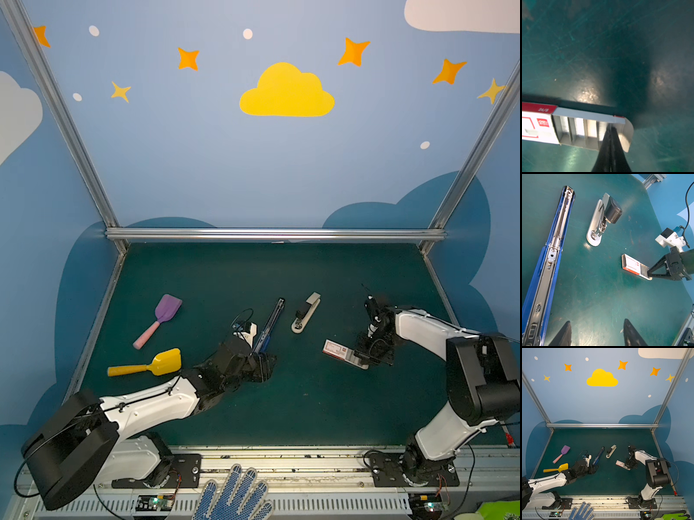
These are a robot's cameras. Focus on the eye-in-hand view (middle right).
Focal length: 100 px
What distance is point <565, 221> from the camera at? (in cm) About 17.0cm from the camera.
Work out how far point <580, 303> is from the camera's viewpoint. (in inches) Point <580, 303> sits about 6.5in away.
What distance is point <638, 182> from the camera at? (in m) Approximately 0.593m.
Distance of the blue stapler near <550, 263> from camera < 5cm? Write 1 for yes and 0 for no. 0
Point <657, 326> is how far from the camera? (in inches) I'd estimate 11.4in.
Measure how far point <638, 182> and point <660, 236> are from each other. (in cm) It's about 42.2cm.
